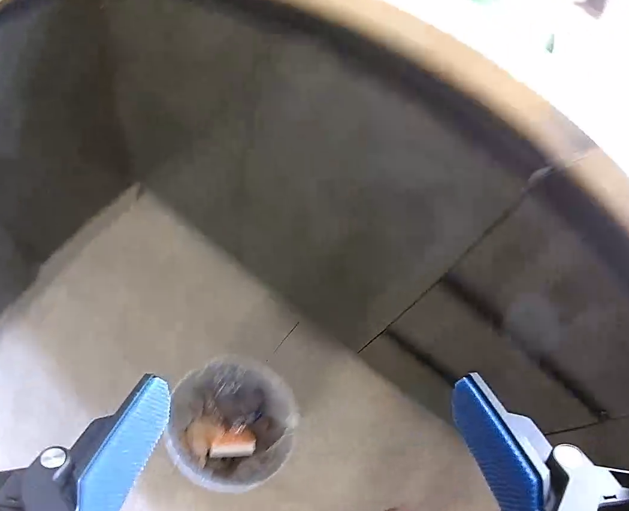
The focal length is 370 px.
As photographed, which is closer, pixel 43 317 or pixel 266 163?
pixel 266 163

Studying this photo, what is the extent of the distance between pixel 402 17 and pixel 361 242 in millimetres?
307

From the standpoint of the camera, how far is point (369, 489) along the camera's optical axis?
0.671m

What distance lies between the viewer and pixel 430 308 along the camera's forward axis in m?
0.511

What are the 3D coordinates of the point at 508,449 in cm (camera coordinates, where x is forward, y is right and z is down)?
(6.9, 4.6, 4.4)

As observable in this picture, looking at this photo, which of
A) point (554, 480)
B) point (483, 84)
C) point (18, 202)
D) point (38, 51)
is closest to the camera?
point (554, 480)

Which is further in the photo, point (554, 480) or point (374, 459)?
point (374, 459)

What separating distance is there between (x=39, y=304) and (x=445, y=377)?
35.86 inches

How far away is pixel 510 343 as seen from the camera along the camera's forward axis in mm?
452

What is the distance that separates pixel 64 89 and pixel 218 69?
1.026 feet

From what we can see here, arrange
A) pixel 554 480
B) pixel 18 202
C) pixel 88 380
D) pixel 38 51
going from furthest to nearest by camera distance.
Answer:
1. pixel 88 380
2. pixel 18 202
3. pixel 38 51
4. pixel 554 480

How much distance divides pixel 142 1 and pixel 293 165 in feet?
1.076

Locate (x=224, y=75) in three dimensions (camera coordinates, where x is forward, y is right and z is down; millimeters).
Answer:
(415, -111, -228)

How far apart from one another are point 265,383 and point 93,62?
0.638 metres

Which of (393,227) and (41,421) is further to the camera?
(41,421)

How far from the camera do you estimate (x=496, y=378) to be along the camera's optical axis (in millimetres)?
527

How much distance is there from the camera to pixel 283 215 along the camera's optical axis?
22.12 inches

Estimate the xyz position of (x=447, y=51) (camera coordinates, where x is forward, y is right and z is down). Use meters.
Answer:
(0.244, 0.103, -0.161)

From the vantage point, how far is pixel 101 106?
0.585 metres

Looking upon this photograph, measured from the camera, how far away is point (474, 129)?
0.286 meters

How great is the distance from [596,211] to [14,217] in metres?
0.852

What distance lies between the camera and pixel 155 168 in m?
0.720

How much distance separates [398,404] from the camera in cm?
77.6
